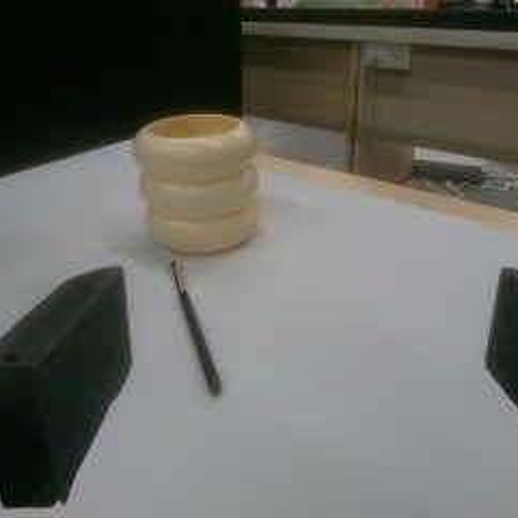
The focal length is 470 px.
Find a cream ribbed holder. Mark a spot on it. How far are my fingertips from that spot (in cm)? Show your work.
Where the fingertips would meet: pixel (301, 286), depth ≈ 11.2 cm
Cream ribbed holder: pixel (193, 150), depth ≈ 35.5 cm
Ahead = object depth - fingertip depth = 35.5 - 11.2 = 24.3 cm
Right of the fingertips ≈ -6.3 cm
Down from the fingertips ≈ -8.9 cm
Total distance = √(ahead² + right² + down²) = √(24.3² + (-6.3)² + (-8.9)²) = 26.6 cm
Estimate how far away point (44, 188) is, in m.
0.547
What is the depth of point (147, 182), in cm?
38.5
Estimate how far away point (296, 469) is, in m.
0.223
